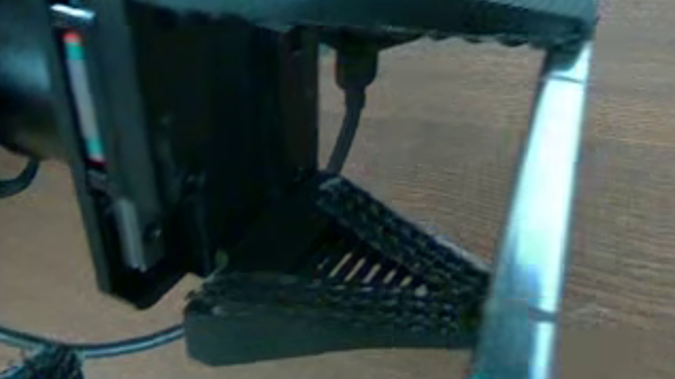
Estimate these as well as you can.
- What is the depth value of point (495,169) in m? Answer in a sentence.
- The camera sees point (495,169) at a depth of 0.403 meters.
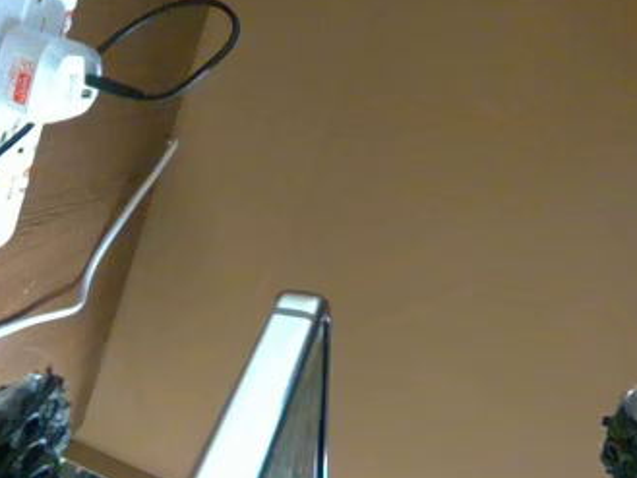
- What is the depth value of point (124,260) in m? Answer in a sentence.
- The camera sees point (124,260) at a depth of 0.790 meters.
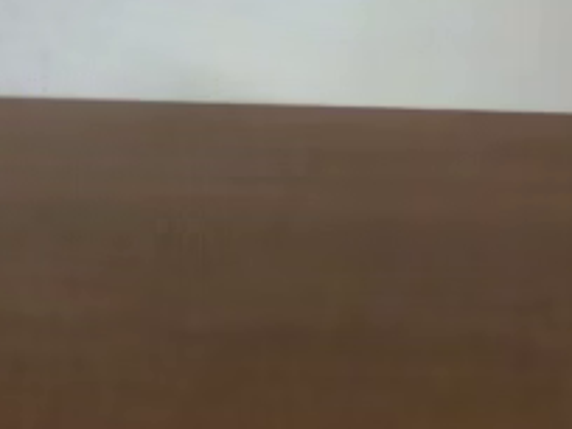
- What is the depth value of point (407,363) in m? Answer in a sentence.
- The camera sees point (407,363) at a depth of 0.389 meters.
